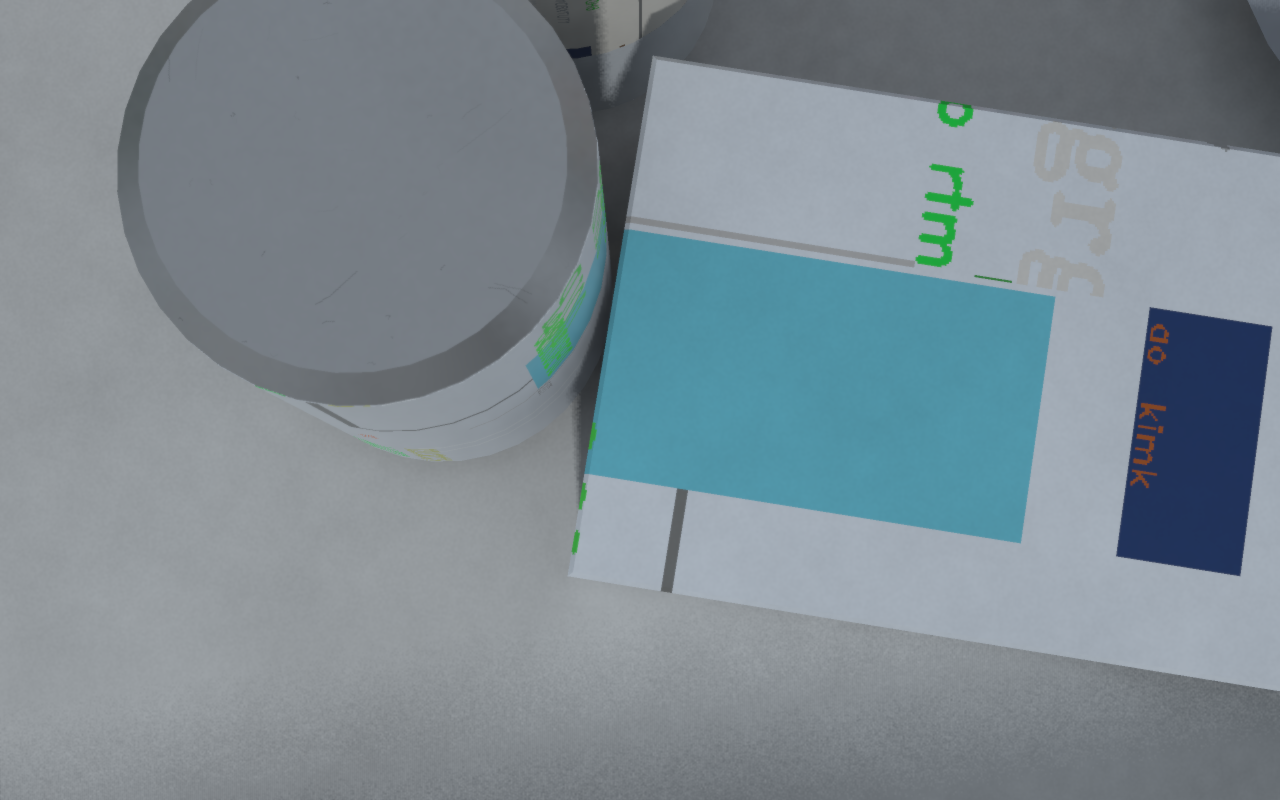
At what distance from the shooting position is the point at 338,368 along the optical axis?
0.821 ft

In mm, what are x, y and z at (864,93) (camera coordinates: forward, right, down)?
(313, 37, -51)

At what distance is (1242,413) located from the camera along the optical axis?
1.010 feet

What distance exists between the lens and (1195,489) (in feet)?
1.007

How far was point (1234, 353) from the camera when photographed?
0.309 meters

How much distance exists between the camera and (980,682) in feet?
1.203

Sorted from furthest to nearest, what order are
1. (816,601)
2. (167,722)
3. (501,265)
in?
(167,722) > (816,601) > (501,265)

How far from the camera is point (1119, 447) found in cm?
30.8

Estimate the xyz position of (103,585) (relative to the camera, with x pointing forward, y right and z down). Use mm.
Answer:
(369, -105, 36)

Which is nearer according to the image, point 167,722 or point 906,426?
point 906,426

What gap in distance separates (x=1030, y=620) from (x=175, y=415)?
17.3 cm

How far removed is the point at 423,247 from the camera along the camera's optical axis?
0.252 meters

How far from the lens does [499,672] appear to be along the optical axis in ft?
1.205

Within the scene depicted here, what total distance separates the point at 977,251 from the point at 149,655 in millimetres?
179

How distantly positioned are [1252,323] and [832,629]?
0.340ft

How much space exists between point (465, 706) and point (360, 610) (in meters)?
0.028

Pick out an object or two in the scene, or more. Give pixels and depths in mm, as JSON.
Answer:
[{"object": "can", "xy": [375, 212], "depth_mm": 252}]

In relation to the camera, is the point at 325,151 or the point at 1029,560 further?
the point at 1029,560
